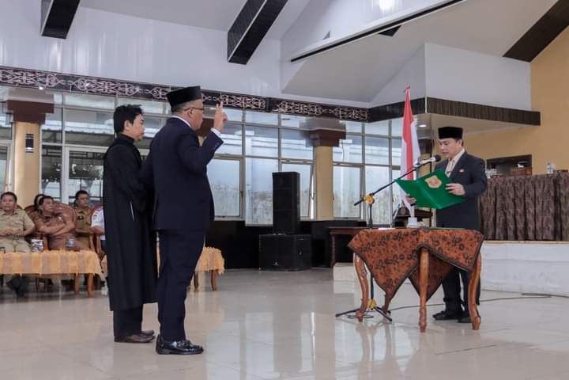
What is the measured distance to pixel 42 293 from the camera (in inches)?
279

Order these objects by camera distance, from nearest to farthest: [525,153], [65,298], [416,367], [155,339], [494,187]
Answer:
[416,367], [155,339], [65,298], [494,187], [525,153]

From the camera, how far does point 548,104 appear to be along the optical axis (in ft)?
38.0

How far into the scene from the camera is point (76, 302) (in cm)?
608

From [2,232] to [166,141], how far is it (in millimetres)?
4499

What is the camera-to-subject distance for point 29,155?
10320 millimetres

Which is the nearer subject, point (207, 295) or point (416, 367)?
point (416, 367)

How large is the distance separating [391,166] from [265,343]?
11127 mm

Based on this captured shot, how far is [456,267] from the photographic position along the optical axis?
4.36m

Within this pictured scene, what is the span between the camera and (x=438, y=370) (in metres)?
2.83

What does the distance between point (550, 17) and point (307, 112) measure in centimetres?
443

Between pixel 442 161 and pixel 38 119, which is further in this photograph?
pixel 38 119

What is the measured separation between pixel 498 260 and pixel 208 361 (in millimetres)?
4725

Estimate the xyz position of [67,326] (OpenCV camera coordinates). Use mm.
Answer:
(-1496, 940, 4371)

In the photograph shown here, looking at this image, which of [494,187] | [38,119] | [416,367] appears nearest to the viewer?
[416,367]

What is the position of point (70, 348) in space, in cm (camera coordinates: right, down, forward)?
(-118, 87, 349)

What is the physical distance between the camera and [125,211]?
3.55 metres

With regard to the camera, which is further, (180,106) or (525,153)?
(525,153)

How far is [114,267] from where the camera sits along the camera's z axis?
3.53m

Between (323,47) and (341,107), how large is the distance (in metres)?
1.81

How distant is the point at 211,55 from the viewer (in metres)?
10.3

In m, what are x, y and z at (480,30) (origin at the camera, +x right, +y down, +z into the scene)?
(3.26, -2.64, 10.51)

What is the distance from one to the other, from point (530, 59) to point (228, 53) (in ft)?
18.7
